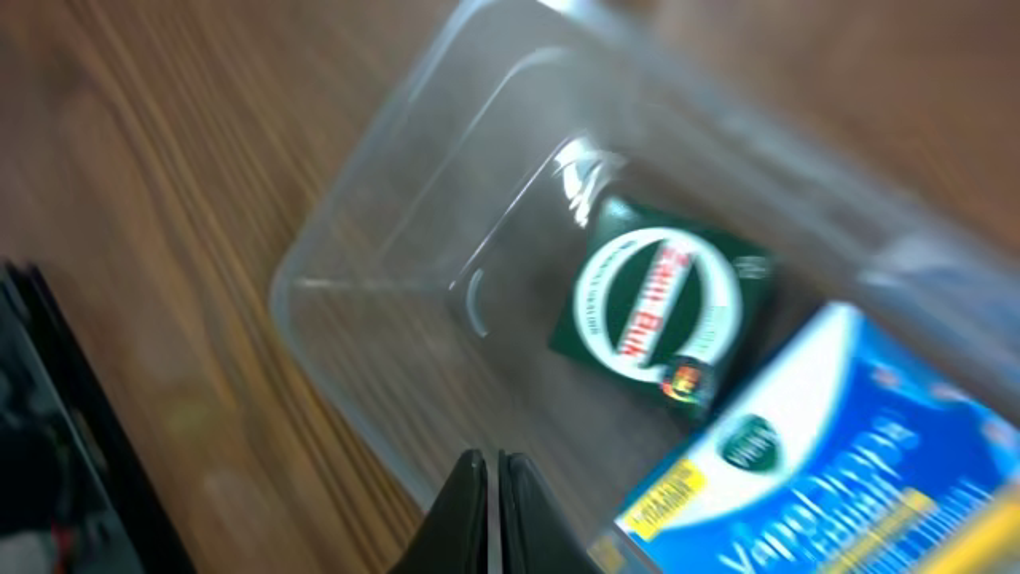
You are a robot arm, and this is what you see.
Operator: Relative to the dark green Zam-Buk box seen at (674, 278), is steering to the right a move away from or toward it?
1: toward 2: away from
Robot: 1: toward
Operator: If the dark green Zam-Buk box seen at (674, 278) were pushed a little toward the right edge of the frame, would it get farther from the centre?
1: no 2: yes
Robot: 2: yes
